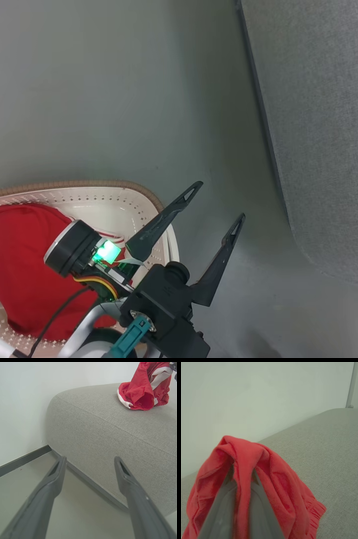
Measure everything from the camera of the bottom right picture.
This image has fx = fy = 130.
**Question:** How far off is the spot at pixel <306, 387> from the spot at pixel <243, 370> (inches)?
**Answer:** 12.5 inches

**Question:** Given the spot at pixel <302, 461> and the spot at pixel <306, 387>, return the one closer to the camera.
**Answer:** the spot at pixel <302, 461>

**Question:** In the actual world, the spot at pixel <302, 461> is how far from the spot at pixel <309, 377> (inches)?
**Answer:** 16.3 inches

